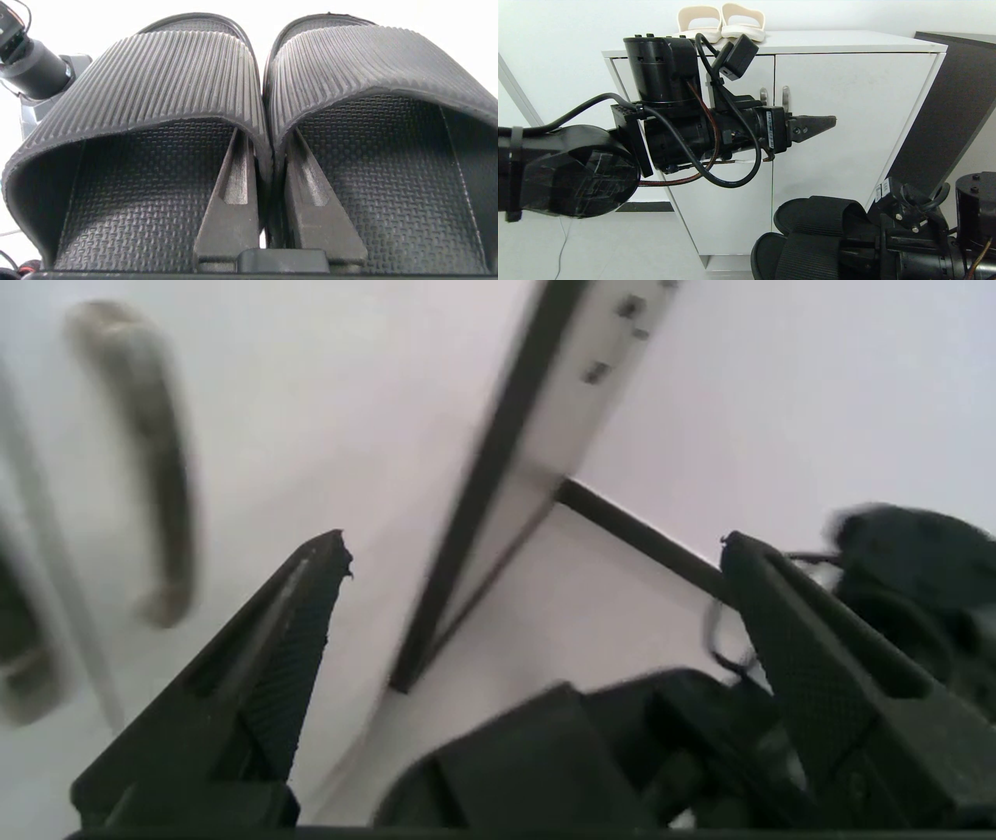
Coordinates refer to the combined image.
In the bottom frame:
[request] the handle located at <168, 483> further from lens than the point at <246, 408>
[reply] Nope
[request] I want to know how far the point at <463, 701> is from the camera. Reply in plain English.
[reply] The estimated depth of the point at <463, 701> from the camera is 99.6 cm.
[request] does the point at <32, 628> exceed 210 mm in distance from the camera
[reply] Nope
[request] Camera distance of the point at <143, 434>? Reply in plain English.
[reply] From the lens, the point at <143, 434> is about 15.5 cm away.
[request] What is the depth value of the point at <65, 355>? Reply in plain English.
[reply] The point at <65, 355> sits 12.7 cm from the camera.
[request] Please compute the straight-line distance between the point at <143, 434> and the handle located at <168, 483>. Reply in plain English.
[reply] A string stretched from the point at <143, 434> to the handle located at <168, 483> would measure 1.8 cm.
